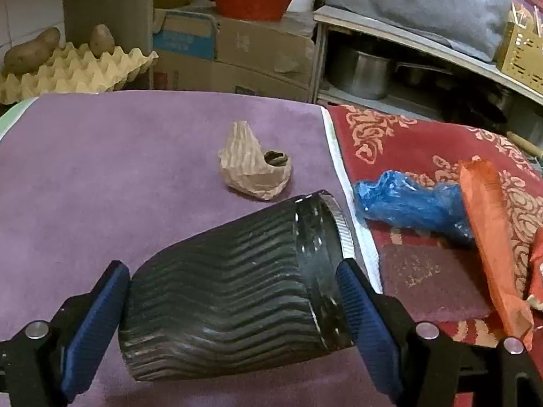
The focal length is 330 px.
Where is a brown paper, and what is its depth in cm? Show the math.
Position in the image: (258, 174)
Opposite edges: (225, 143), (281, 190)
Size in pixels = √((281 - 225)² + (190 - 143)²) = 73 px
True size ≈ 5.3 cm
Depth = focal length · true size / size in pixels = 330 · 5.3 / 73 = 24.0 cm
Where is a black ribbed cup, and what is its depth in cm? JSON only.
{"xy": [241, 297], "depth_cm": 8.9}
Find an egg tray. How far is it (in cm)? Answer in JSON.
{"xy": [71, 70], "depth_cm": 57.2}
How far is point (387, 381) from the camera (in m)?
0.062
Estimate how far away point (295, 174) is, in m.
0.272
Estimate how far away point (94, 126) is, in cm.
30.8
